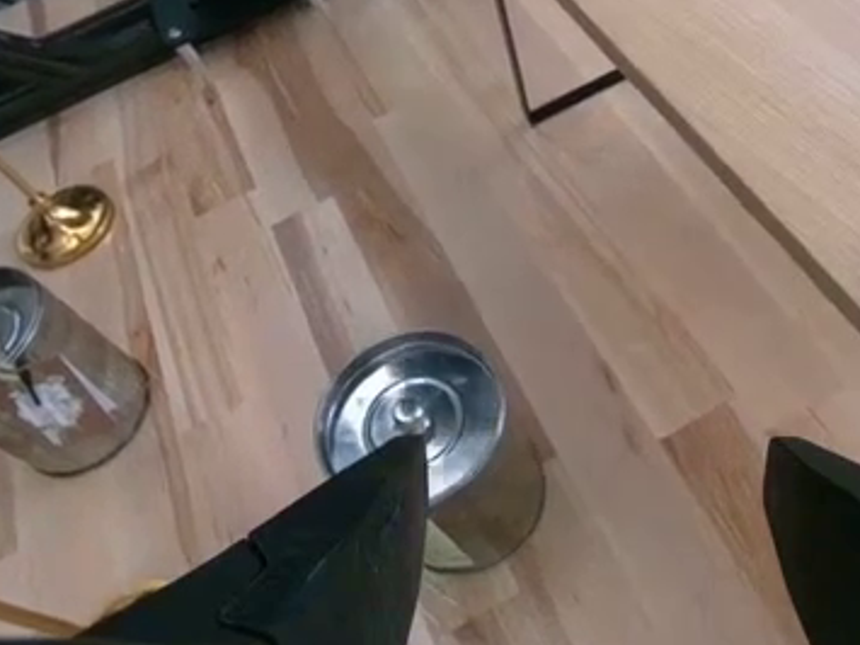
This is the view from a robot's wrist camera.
Left/right offset of the silver can at (6, 364) with respect to the end effector? No need to be exact. Answer in a sentence. The sideways correction needed to align the end effector with the silver can at (6, 364) is 26 centimetres to the left.
What's the approach distance from the fingertips to the silver can at (6, 364)? No need to be exact. Answer in a sentence. The approach depth from the fingertips to the silver can at (6, 364) is about 23 centimetres.
